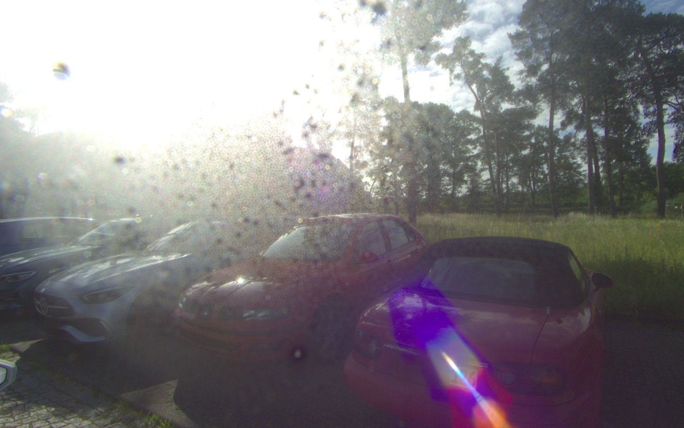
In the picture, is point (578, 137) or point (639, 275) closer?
point (639, 275)

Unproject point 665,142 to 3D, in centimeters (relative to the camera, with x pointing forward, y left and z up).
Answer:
(3501, -3048, 651)

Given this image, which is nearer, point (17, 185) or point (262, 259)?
point (262, 259)

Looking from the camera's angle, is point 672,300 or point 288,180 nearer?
point 672,300

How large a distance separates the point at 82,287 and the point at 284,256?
2250 millimetres

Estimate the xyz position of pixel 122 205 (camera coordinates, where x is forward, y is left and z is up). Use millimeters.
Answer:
(56512, 31919, 1240)

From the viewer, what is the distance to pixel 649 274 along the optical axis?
6.15 metres

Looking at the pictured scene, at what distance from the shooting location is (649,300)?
16.3 ft

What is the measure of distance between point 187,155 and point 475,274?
406 inches

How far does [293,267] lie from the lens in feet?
13.7

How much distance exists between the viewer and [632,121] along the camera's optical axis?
39.3 metres

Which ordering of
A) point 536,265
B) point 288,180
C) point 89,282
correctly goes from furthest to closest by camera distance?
point 288,180
point 89,282
point 536,265

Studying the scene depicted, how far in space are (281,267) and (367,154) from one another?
184ft

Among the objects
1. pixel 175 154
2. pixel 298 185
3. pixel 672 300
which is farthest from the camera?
pixel 298 185

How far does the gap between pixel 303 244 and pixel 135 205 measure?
198 feet

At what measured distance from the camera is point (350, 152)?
178 feet

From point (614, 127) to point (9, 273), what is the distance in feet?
162

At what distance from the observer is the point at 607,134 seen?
3698cm

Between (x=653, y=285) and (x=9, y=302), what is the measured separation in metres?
9.91

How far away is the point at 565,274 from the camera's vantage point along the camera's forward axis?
2718 mm

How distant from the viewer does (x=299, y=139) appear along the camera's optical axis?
14.3 meters

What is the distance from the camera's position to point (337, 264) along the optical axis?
4.20 meters

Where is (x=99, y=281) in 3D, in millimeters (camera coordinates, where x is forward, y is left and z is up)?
(4479, 2794, -745)
